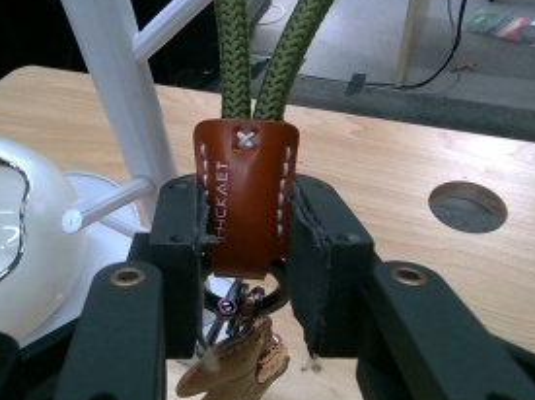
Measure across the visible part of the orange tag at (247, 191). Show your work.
Actual size ≈ 3.5 cm
Edge pixels: (247, 119), (247, 278)
Size in pixels = 278 - 119 = 159 px
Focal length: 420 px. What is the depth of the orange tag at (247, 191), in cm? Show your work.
Depth = focal length * actual size / size in pixels = 420 * 3.5 / 159 = 9.2 cm
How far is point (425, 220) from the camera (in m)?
0.294
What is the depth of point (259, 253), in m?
0.093
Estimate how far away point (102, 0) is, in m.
0.118
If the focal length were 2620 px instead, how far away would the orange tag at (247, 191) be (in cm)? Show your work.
Depth = focal length * actual size / size in pixels = 2620 * 3.5 / 159 = 57.7 cm
